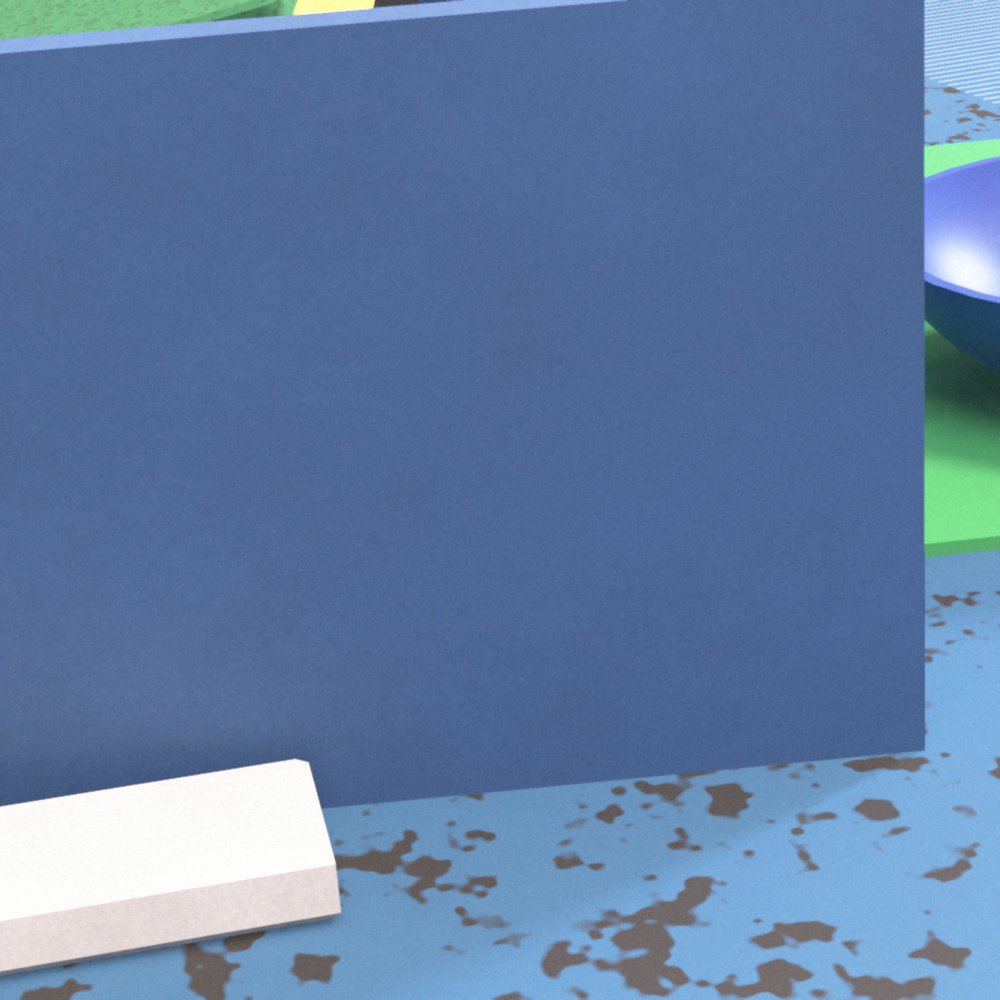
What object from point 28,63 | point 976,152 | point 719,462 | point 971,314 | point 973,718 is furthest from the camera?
point 976,152

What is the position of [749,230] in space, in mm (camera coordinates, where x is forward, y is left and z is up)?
(332, -35, 38)

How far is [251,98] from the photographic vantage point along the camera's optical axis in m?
0.320

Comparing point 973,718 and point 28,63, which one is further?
point 973,718

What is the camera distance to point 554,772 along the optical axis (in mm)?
363

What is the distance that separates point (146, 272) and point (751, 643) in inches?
4.19

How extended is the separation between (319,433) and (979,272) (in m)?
0.235

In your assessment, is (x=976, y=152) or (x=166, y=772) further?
(x=976, y=152)

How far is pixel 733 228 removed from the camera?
0.331m

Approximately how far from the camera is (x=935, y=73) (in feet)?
12.001

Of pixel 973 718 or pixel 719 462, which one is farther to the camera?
pixel 973 718

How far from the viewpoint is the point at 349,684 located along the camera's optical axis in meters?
0.355

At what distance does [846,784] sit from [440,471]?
0.079m

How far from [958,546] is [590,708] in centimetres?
10.3

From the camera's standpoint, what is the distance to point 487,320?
334 millimetres

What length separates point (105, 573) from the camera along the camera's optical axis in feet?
1.133

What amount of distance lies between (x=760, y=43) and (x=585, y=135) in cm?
2.7

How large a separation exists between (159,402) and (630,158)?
7.5cm

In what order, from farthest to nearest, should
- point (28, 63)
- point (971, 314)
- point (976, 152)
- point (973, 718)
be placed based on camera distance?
point (976, 152)
point (971, 314)
point (973, 718)
point (28, 63)

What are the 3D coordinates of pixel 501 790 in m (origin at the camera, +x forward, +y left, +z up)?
(0.364, 0.000, -0.045)

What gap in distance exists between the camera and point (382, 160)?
12.76 inches

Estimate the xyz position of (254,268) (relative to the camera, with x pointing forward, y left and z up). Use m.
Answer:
(0.329, 0.034, 0.032)

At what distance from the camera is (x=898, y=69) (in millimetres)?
324
